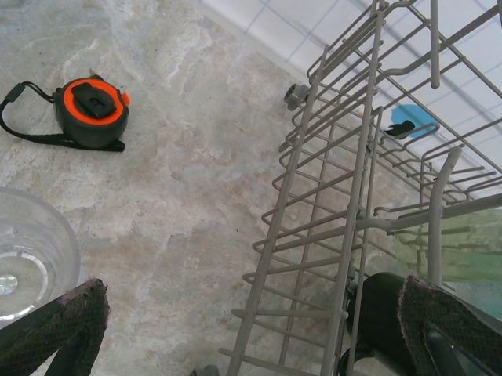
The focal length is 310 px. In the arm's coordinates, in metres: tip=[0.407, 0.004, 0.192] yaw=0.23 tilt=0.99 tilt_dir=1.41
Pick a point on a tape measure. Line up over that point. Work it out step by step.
Tape measure: pixel (91, 109)
Spot straight below the gripper: (138, 310)
Gap right in the image ≈ -0.065 m
Gap up in the image ≈ 0.149 m
Image right, in the arm's axes = (cos(yaw), sin(yaw)) = (cos(0.23), sin(0.23)) = (0.974, 0.228)
Image up, in the arm's axes = (-sin(yaw), cos(yaw)) = (-0.228, 0.974)
Move = gap right × image right + gap up × image up = -0.065 × (0.974, 0.228) + 0.149 × (-0.228, 0.974) = (-0.097, 0.130) m
Goal = tip + move = (0.407, 0.004) + (-0.097, 0.130) = (0.310, 0.134) m
Distance to move = √((-0.097)² + 0.130²) = 0.162 m
Lined up already (within 0.02 m)? 0.162 ≥ 0.02, so no
